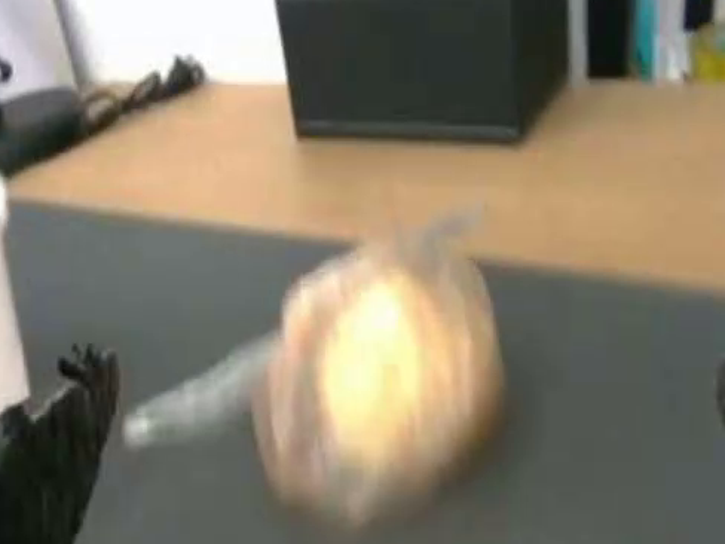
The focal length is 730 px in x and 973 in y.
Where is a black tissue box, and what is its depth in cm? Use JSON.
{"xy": [447, 46], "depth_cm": 52.8}
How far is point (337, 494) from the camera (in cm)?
27.9
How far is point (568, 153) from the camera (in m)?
0.50
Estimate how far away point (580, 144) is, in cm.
50.3
